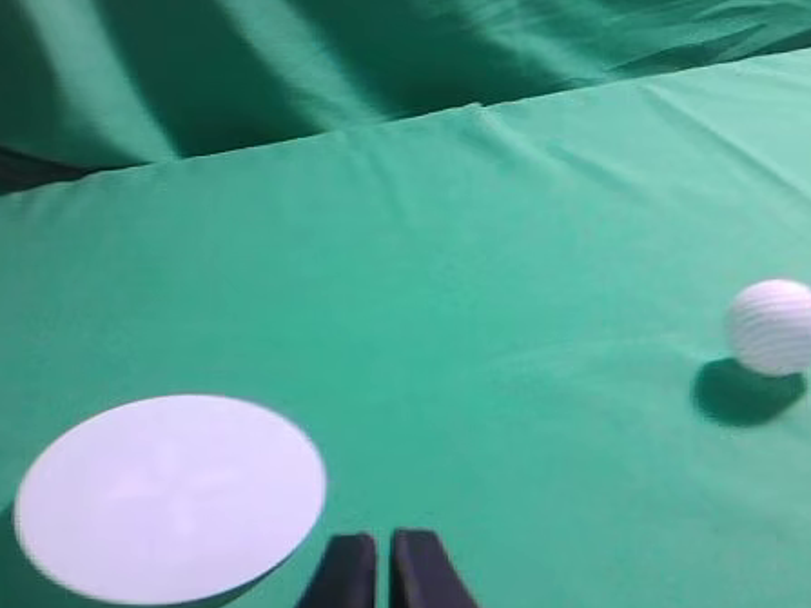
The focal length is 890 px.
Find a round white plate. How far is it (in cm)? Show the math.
Pixel: (169, 496)
Endpoints: (15, 525), (325, 474)
Span in the image = sqrt((325 - 15)**2 + (525 - 474)**2) = 314 px
Real span ~ 11.7 cm
Depth = focal length * real span / span in the image = 890 * 11.7 / 314 = 33.2 cm
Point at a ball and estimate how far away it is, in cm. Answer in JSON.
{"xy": [779, 325], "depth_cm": 35.5}
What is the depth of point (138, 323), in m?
0.48
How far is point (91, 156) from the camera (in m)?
0.69
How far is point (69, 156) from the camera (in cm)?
68.2
